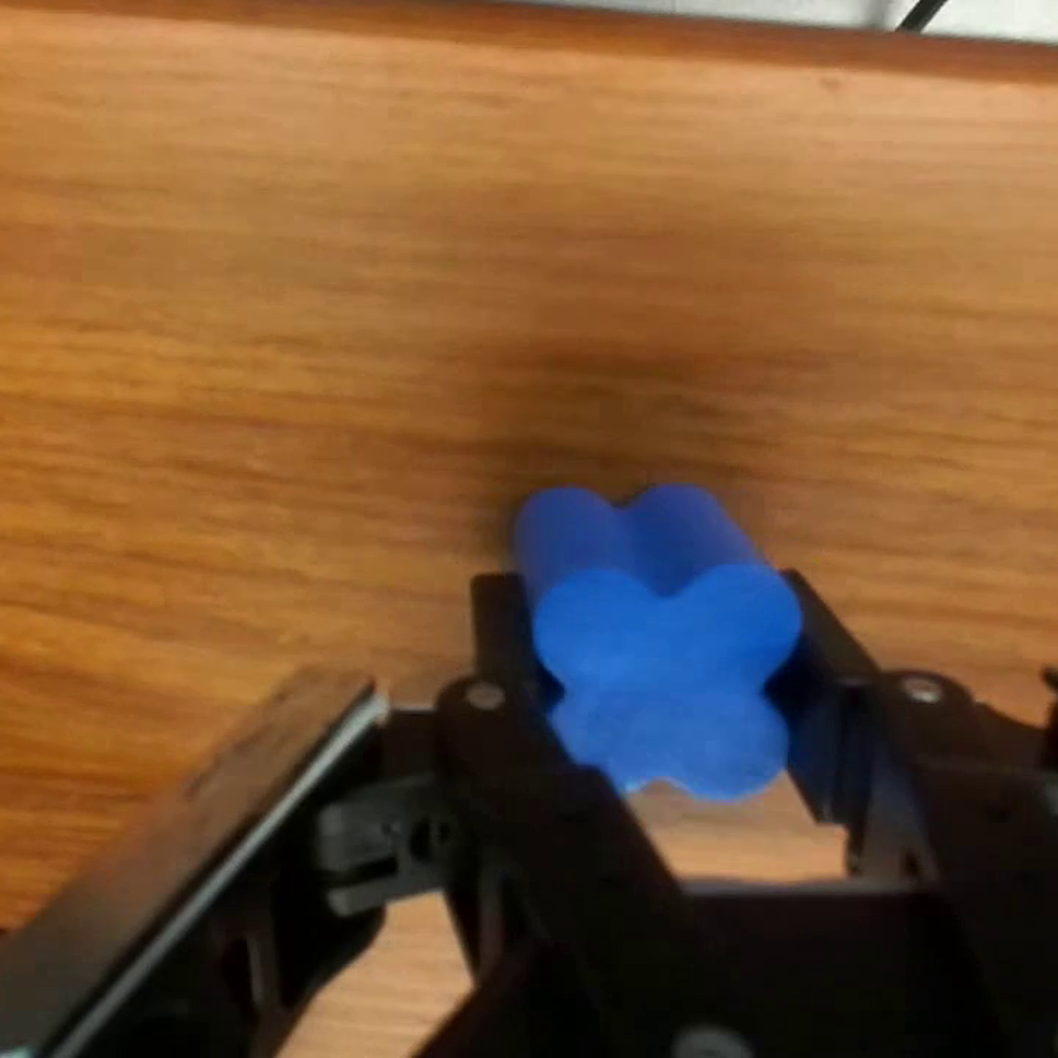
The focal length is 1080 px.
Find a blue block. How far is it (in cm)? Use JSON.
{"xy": [664, 607], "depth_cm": 14.9}
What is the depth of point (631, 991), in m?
0.074
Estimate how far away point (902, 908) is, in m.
0.094
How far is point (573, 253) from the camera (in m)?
0.181
